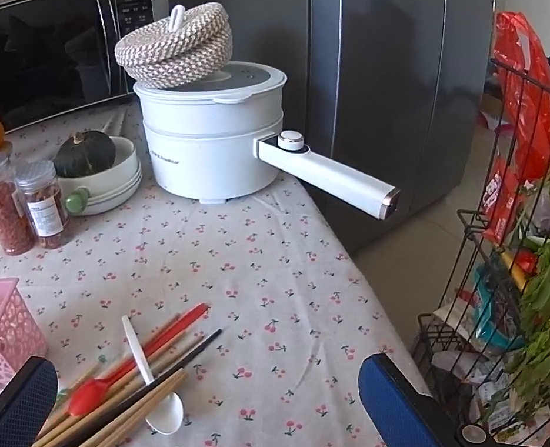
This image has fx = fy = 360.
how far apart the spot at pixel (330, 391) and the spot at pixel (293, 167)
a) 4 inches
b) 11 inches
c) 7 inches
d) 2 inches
b
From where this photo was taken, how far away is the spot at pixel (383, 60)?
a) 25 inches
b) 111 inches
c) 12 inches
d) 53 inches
a
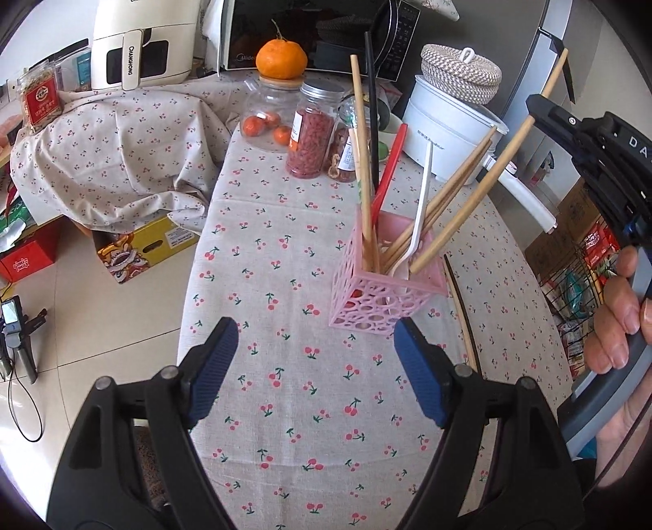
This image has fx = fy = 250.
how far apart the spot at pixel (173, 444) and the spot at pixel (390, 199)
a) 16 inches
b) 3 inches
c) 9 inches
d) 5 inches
a
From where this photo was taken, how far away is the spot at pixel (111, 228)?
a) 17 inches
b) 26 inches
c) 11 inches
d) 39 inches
a
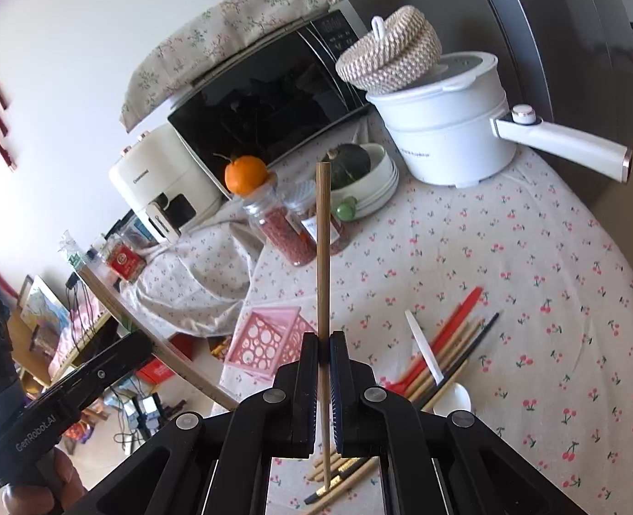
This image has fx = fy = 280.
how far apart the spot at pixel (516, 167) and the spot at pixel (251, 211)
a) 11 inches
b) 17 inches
b
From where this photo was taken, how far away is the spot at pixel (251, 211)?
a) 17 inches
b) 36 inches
a
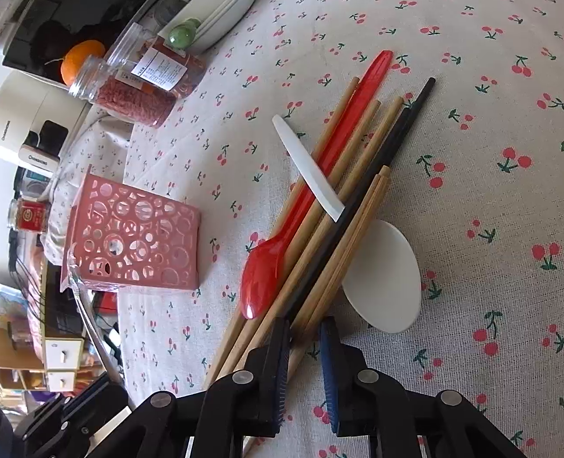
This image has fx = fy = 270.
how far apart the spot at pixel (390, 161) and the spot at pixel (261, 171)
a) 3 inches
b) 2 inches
a
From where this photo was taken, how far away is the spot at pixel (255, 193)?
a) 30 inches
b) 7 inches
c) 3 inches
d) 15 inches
b
